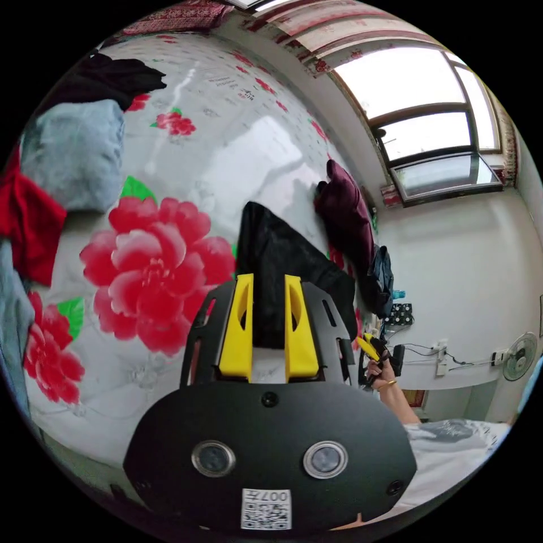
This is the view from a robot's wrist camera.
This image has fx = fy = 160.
Q1. Depth estimate for the spot at column 278, row 179, please. I need it in centimeters.
A1. 38.6 cm.

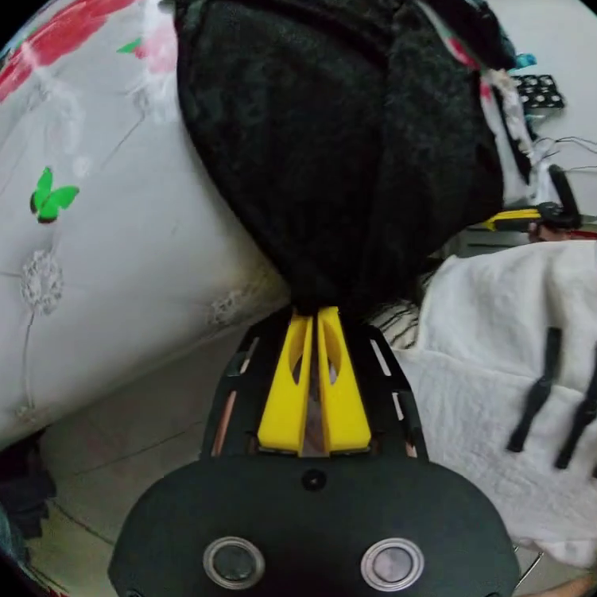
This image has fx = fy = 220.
Q2. Depth estimate for the spot at column 149, row 187, please. I need it in centimeters.
A2. 9.9 cm.

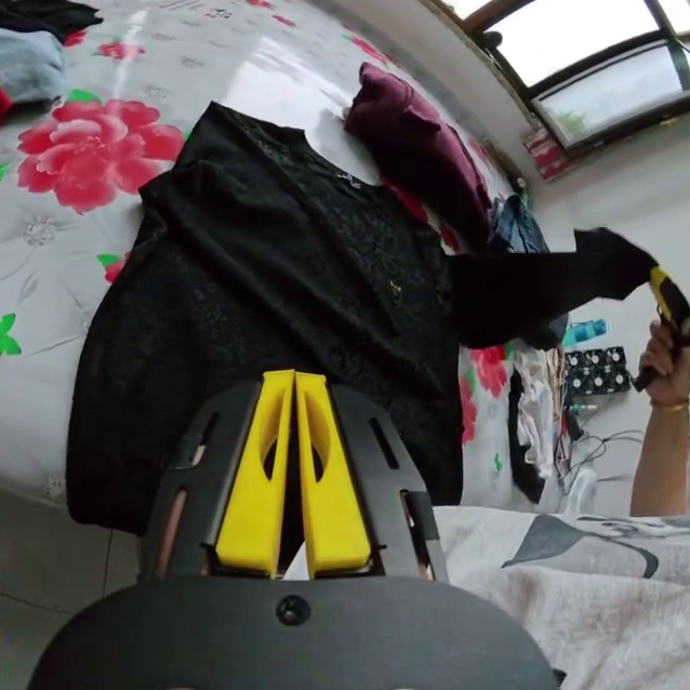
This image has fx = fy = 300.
Q3. Depth estimate for the spot at column 101, row 174, please. I need it in centimeters.
A3. 23.4 cm.

